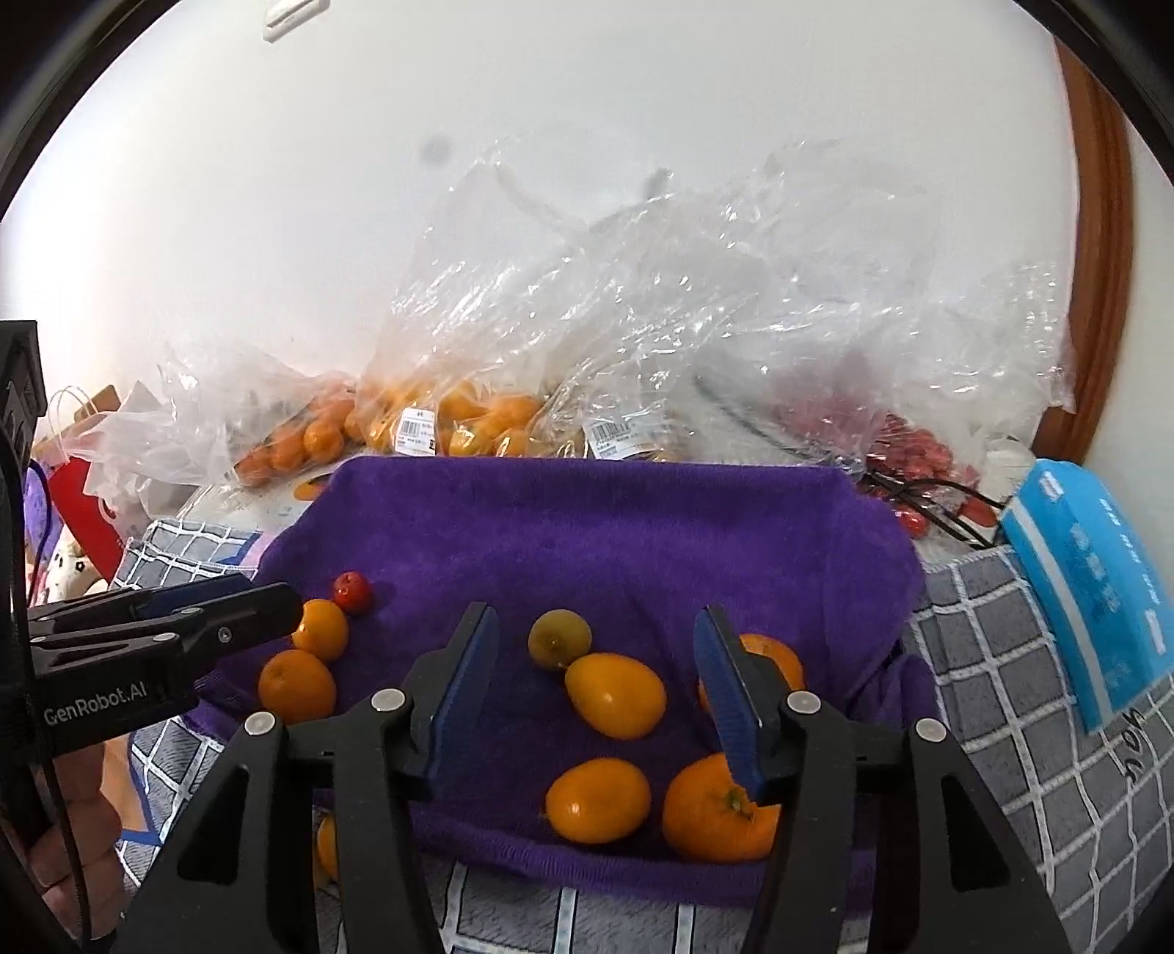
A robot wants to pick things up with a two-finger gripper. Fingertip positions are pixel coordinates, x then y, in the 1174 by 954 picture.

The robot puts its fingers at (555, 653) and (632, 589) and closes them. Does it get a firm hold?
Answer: No

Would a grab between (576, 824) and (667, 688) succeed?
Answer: No

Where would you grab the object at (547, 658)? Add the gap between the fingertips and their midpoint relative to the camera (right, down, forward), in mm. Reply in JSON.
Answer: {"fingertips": [[547, 722], [632, 649]], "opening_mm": 49, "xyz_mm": [-2, 77, 178]}

